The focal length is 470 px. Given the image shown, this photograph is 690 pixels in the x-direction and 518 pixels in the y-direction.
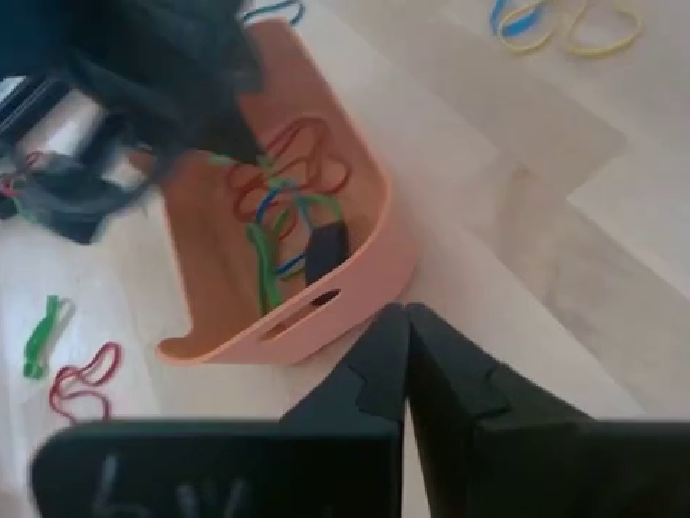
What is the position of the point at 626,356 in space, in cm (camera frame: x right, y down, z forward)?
(12.7, 4.4, 20.7)

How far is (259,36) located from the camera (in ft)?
1.008

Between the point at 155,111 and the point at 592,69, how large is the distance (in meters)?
0.244

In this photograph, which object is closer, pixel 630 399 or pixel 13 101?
pixel 630 399

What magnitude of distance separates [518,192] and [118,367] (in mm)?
309

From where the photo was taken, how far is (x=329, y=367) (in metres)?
0.274

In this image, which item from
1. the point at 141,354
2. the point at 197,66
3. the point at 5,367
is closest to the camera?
the point at 197,66

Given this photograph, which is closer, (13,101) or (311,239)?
(311,239)

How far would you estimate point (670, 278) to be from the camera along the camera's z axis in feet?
0.689

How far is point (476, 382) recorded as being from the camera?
6.9 centimetres

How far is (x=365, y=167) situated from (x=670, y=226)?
0.177 meters

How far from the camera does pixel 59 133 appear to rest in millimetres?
558

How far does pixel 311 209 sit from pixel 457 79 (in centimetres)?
13.3

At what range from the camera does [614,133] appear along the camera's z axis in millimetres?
249

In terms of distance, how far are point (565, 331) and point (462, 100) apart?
0.542ft

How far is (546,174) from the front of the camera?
258 mm

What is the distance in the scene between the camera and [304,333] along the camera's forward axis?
0.801ft

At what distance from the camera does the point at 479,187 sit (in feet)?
0.901

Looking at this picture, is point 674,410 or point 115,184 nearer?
point 674,410

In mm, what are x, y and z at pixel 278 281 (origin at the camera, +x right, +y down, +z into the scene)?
(-44, 15, 309)

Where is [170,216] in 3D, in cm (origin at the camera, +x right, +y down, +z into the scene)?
(-11.6, -2.8, 31.5)

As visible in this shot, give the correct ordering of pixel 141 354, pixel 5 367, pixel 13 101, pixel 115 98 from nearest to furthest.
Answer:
1. pixel 115 98
2. pixel 141 354
3. pixel 5 367
4. pixel 13 101

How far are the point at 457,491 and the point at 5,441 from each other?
0.443 metres
